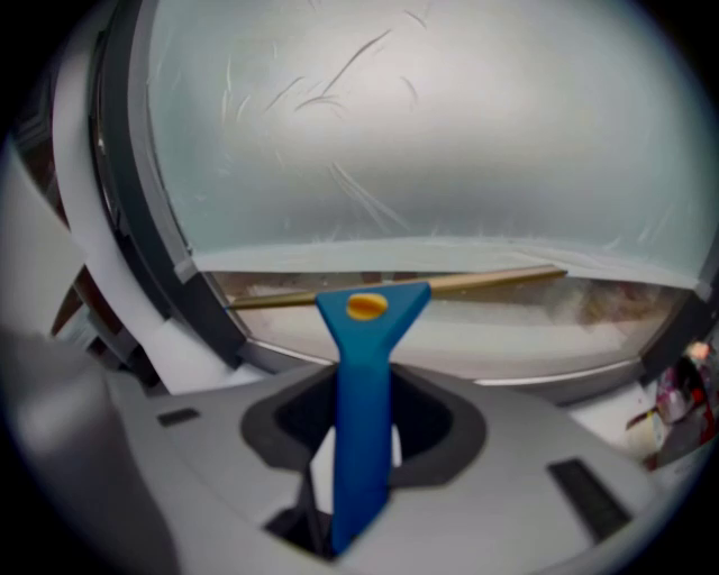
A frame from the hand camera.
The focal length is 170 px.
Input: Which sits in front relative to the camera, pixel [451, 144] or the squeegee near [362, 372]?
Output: squeegee near [362, 372]
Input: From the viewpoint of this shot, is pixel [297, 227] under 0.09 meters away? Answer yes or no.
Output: No.
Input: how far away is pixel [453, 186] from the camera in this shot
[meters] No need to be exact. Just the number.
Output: 0.14
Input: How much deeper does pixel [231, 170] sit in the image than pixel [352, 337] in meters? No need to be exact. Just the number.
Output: 0.08
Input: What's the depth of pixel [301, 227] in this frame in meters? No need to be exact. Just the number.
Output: 0.22
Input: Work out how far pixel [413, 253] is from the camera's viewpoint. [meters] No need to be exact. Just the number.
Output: 0.20
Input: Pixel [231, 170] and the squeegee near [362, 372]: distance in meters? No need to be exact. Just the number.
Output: 0.30
